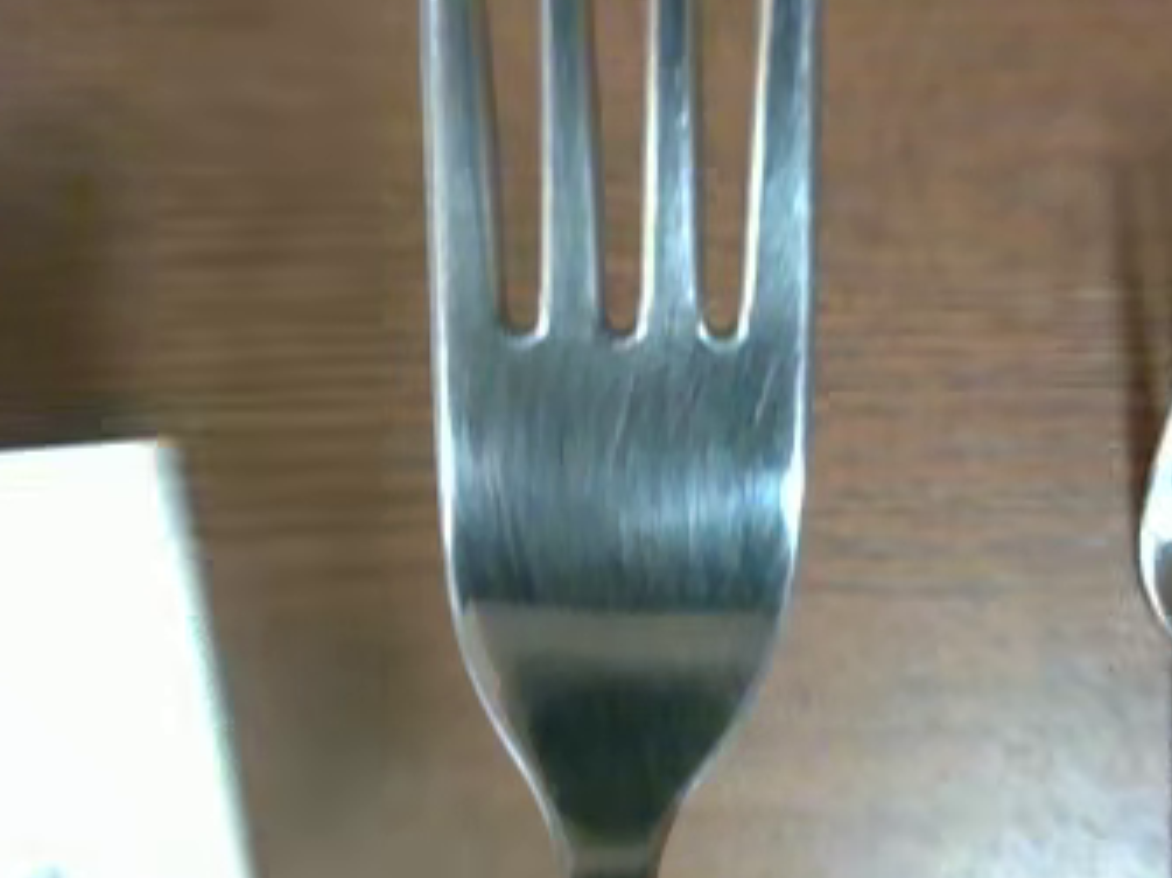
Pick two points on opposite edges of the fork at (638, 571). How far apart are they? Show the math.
Real size ≈ 2.6 cm
Edge pixels: (449, 571), (792, 571)
Apparent size = 792 - 449 = 343 px
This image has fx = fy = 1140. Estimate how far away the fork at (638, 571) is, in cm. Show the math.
Distance = focal length * real size / apparent size = 1140 * 2.6 / 343 = 8.6 cm
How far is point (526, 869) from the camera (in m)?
0.20
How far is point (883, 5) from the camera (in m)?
0.16
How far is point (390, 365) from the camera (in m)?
0.18
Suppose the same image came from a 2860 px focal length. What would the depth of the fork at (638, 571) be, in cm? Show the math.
Distance = focal length * real size / apparent size = 2860 * 2.6 / 343 = 21.7 cm
